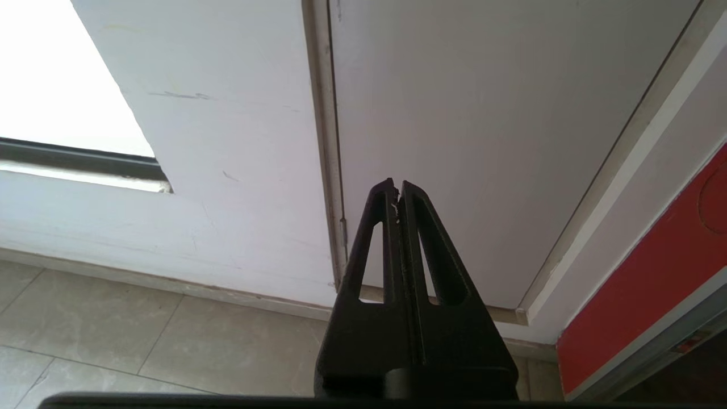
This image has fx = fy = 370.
Input: In this picture, how far from the camera is the white panel at pixel column 483, row 113? Answer in cm.
Output: 65
Input: How far off is pixel column 534, row 266 from whoever took this picture? Answer in cm.
Output: 91
Input: How far into the scene is pixel column 610, row 385, counting from the camera? Answer in cm.
Output: 80
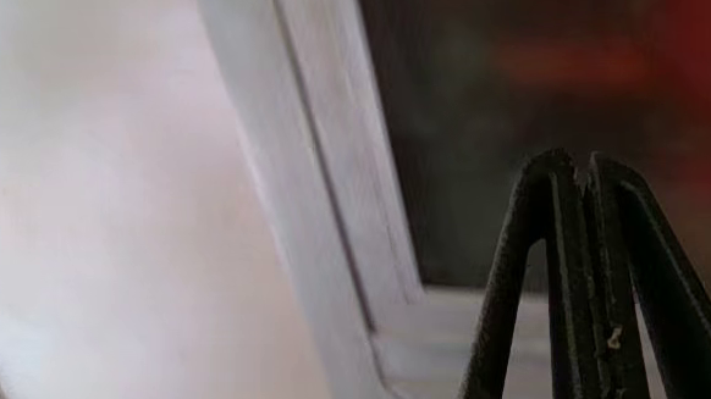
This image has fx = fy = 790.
Input: In this picture, how far from the camera is pixel column 258, row 254? Answer in cm.
Output: 76
Input: How far off is pixel column 238, row 237 from whoever took this picture? Answer in cm.
Output: 75
Input: How far into the scene is pixel column 469, row 278, counting from the camera? Answer in cm.
Output: 38
